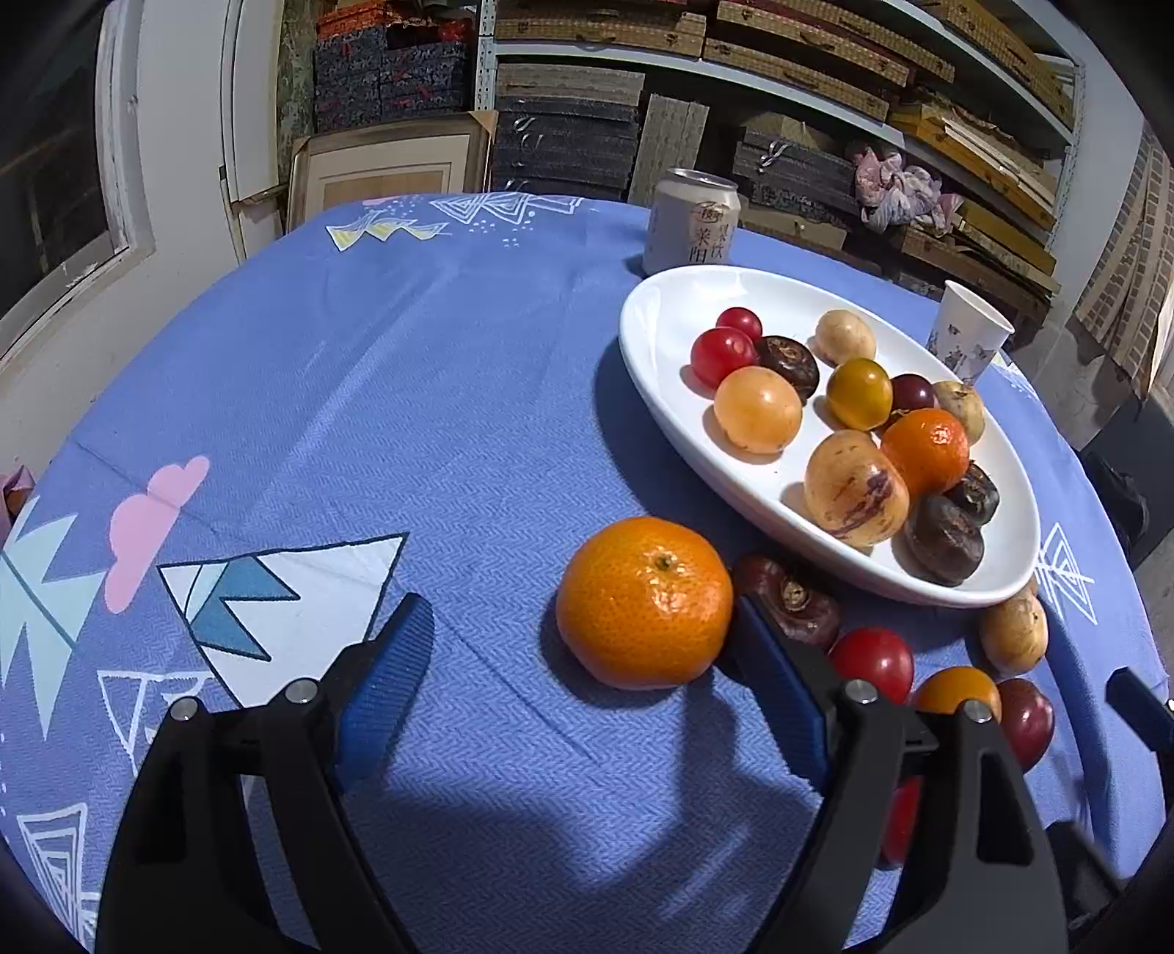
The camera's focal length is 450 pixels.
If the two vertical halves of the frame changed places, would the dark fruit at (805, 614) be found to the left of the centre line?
yes
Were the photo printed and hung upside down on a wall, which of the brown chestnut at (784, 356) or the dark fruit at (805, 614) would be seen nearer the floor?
the brown chestnut
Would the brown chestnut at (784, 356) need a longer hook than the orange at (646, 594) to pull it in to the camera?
yes
